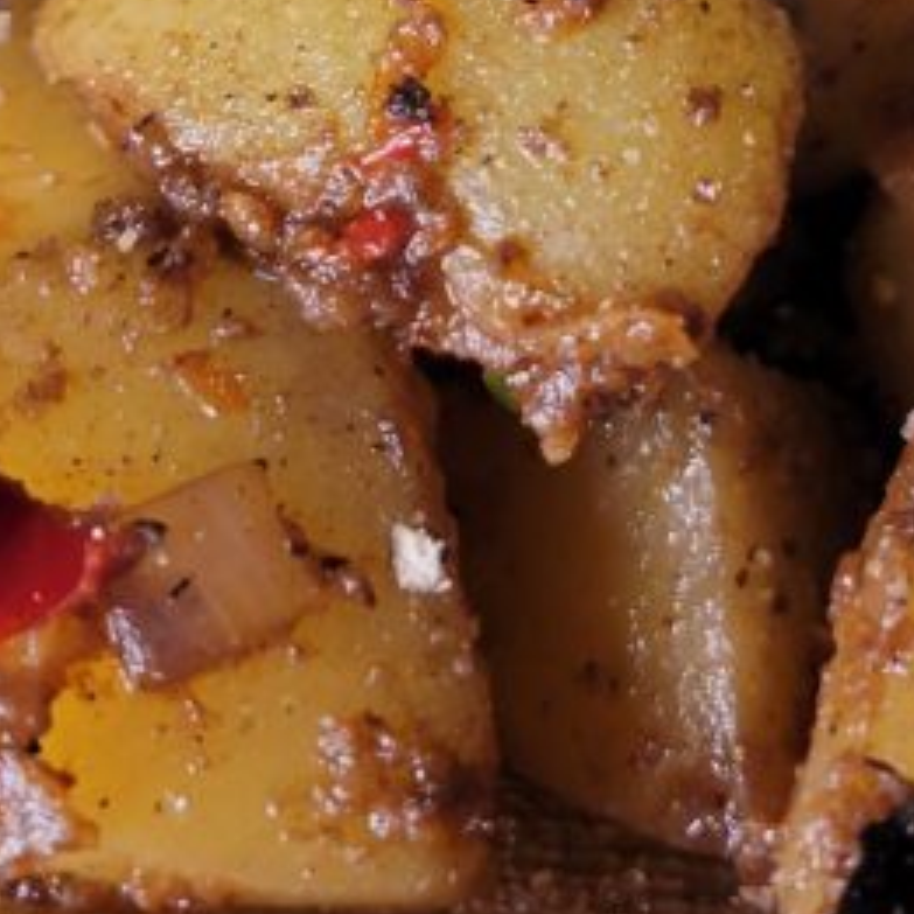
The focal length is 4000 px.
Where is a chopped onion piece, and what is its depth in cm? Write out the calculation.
Pixel: (208, 579)
Endpoints: (120, 660), (281, 509)
Size in pixels = sqrt((281 - 120)^2 + (660 - 509)^2) = 221 px
Real size: about 1.1 cm
Depth = focal length * real size / size in pixels = 4000 * 1.1 / 221 = 19.9 cm
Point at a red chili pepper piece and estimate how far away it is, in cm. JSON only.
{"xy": [5, 569], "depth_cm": 19.7}
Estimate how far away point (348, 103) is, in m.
0.209
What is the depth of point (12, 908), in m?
0.196
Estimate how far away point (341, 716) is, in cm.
20.0
